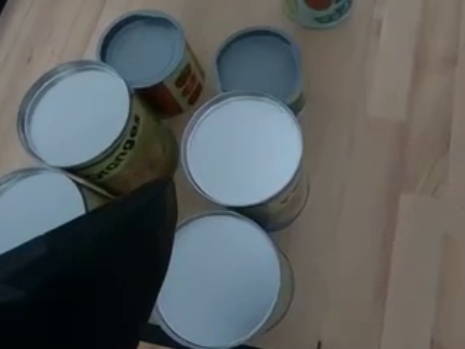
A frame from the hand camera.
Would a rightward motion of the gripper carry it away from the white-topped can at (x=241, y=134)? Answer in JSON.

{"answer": true}

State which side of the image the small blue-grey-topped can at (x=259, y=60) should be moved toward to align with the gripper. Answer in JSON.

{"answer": "right"}

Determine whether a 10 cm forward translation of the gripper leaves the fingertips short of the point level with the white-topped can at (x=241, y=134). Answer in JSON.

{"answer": true}

